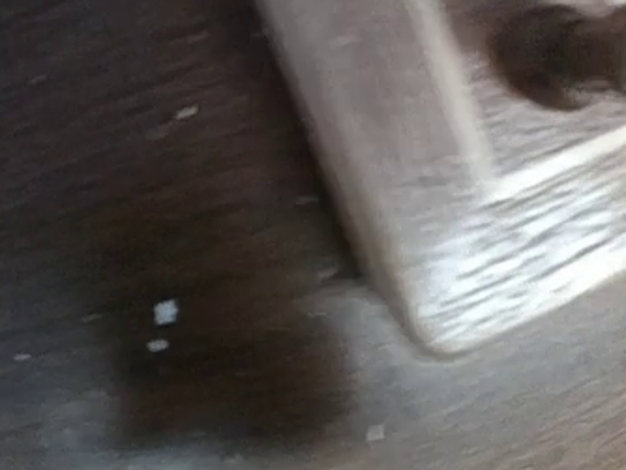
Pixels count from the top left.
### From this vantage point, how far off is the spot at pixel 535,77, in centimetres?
It's roughly 9 centimetres from the lens.

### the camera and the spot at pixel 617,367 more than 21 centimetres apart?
No.

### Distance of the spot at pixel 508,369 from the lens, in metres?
It's roughly 0.13 metres from the lens.

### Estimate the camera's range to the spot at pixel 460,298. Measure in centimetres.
Its depth is about 10 centimetres.

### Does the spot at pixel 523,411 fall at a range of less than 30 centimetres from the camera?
Yes.

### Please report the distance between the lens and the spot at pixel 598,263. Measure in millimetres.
It's 101 millimetres away.

